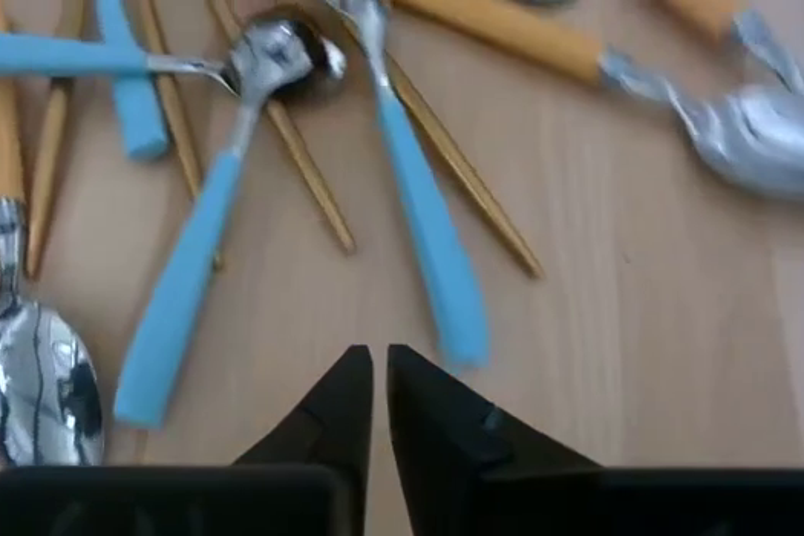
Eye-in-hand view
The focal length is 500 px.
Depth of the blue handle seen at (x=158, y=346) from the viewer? 6 in
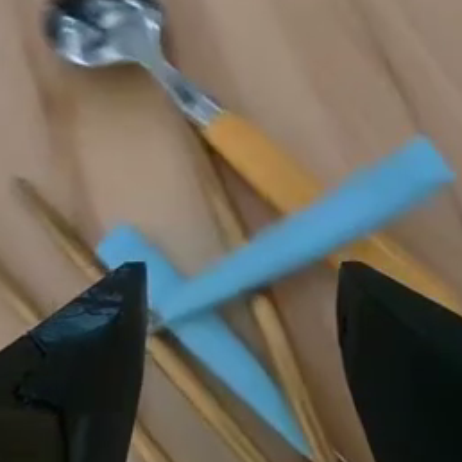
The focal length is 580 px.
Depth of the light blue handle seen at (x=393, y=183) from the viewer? 6 in
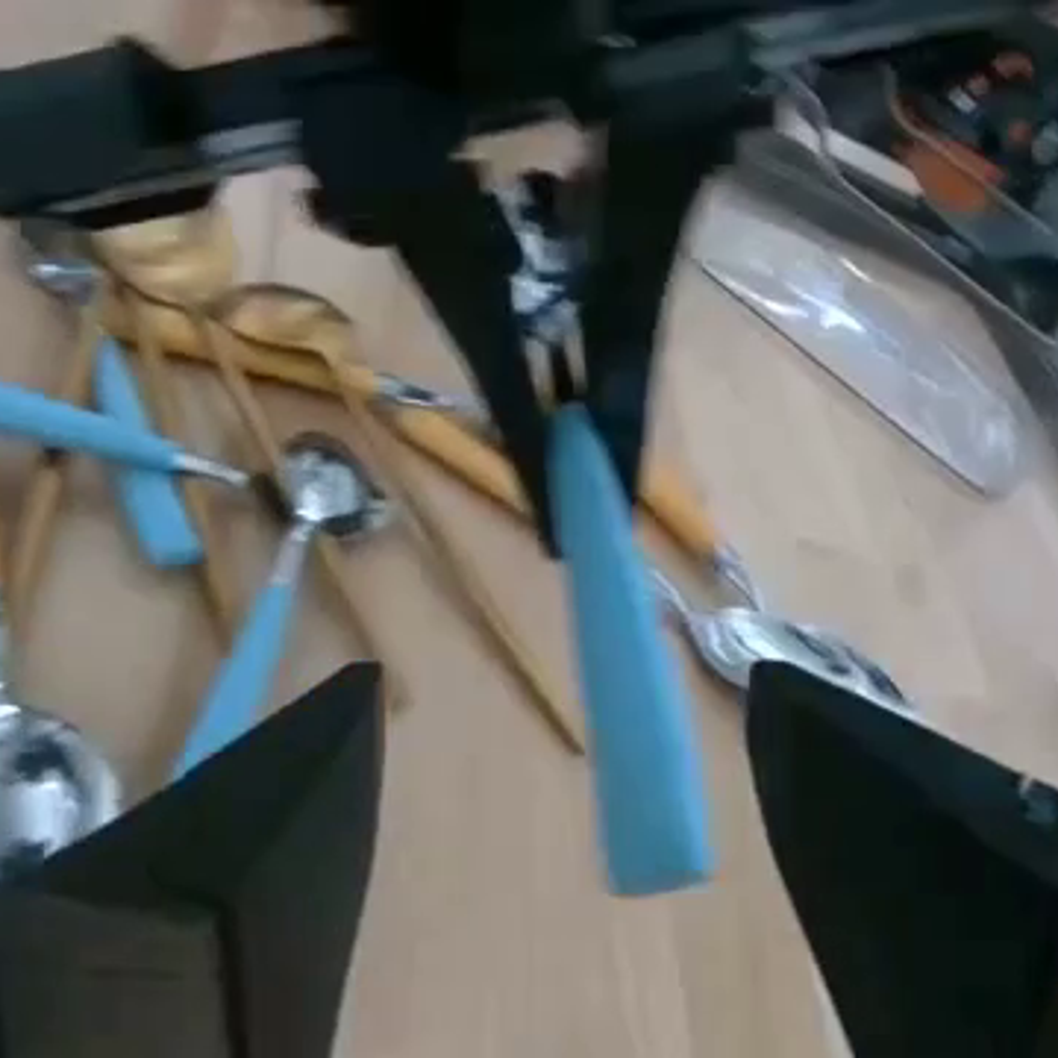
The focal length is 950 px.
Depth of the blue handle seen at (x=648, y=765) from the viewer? 5 in
